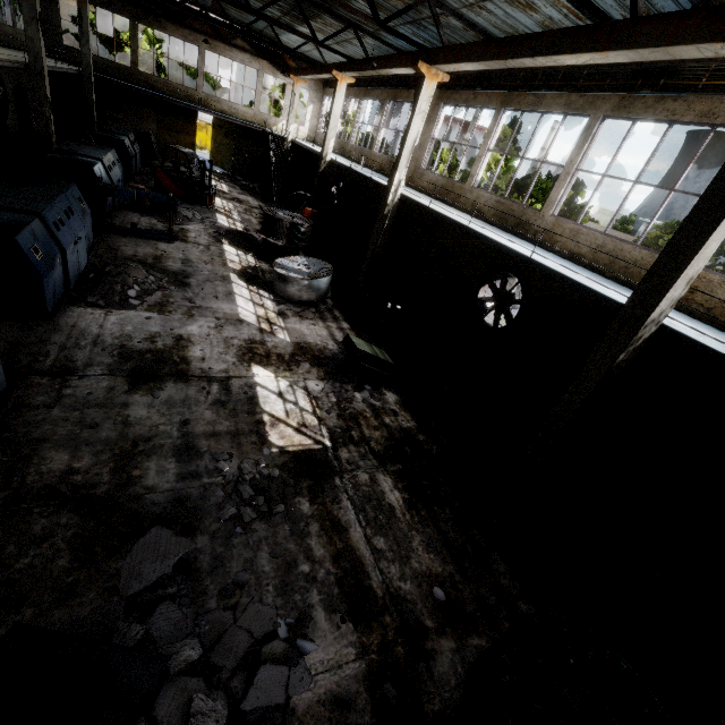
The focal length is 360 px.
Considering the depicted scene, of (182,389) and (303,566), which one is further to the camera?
(182,389)

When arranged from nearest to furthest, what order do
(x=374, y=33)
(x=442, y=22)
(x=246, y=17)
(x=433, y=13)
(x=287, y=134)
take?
(x=433, y=13) < (x=442, y=22) < (x=374, y=33) < (x=246, y=17) < (x=287, y=134)

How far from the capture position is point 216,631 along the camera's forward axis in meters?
4.18

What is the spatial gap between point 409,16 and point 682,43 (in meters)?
11.6

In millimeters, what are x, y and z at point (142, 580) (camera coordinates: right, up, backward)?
(-2669, -2641, -4391)

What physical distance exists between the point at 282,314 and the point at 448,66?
8.99m

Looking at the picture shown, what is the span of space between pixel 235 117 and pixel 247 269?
19719mm

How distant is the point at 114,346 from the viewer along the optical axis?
786 cm

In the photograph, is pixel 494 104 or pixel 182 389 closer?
pixel 182 389

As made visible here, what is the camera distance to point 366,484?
666 cm

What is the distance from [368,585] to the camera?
5.14 meters

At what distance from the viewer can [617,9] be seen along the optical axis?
8.67 meters

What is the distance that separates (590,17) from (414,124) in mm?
6363

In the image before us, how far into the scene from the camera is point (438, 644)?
15.6 ft

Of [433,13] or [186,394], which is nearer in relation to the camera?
[186,394]

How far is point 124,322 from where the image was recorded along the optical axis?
8672 mm

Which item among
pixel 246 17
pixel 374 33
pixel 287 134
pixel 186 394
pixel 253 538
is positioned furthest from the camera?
pixel 287 134

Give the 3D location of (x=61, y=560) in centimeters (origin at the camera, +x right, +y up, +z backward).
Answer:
(-359, -236, -433)

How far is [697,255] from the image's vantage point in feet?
17.7

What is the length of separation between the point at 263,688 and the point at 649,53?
10.9 meters

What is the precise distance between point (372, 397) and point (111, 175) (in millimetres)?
14263

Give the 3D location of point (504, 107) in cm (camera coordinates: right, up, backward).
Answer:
(497, 893, -1267)

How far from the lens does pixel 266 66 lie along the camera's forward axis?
89.7 feet
